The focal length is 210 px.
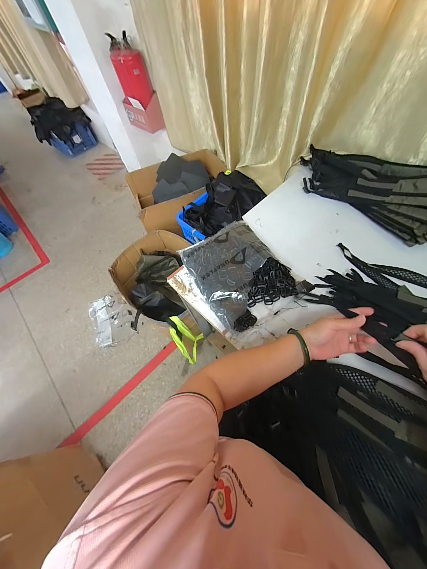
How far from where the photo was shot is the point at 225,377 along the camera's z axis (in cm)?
36.7

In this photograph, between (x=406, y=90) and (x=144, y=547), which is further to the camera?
(x=406, y=90)

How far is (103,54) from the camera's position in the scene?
127.1cm

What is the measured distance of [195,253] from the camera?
2.133 ft

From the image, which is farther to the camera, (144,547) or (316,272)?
(316,272)

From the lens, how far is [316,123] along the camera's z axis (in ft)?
2.654

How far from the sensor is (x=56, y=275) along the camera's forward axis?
1.705 meters

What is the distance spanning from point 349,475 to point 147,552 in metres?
0.429

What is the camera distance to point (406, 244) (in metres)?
0.634

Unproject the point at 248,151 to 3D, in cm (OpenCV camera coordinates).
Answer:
(17.9, -68.7, 103.5)

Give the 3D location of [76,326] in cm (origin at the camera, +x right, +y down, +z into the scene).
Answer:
(-93.6, 28.0, 146.3)

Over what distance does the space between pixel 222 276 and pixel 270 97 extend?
79.7cm

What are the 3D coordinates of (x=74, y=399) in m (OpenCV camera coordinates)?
(-0.785, 0.652, 1.222)

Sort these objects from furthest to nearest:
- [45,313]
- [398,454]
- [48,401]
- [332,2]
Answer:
[45,313]
[48,401]
[332,2]
[398,454]

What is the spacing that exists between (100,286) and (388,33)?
6.034ft

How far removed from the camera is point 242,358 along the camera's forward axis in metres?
0.379

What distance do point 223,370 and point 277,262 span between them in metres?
0.379

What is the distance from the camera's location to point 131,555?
14.0 cm

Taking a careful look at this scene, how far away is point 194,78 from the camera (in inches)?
41.87

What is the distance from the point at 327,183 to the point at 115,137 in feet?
6.130

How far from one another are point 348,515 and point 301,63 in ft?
4.049

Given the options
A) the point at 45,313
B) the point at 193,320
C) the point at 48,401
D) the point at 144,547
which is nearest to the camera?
the point at 144,547

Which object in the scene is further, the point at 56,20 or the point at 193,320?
the point at 56,20
